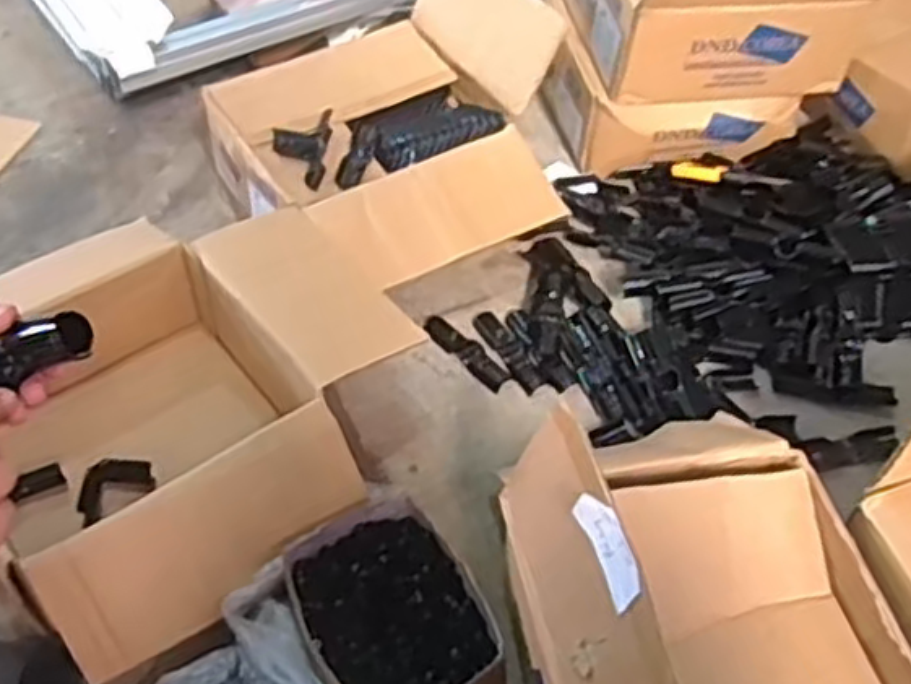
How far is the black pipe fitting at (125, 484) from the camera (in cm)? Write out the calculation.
Edge pixels: (75, 505), (150, 462)
True span ≈ 8.9 cm
Span in pixels = √((150 - 75)² + (505 - 462)²) = 86 px
Focal length ≈ 1020 px
Depth = focal length · true span / span in pixels = 1020 · 8.9 / 86 = 105.6 cm
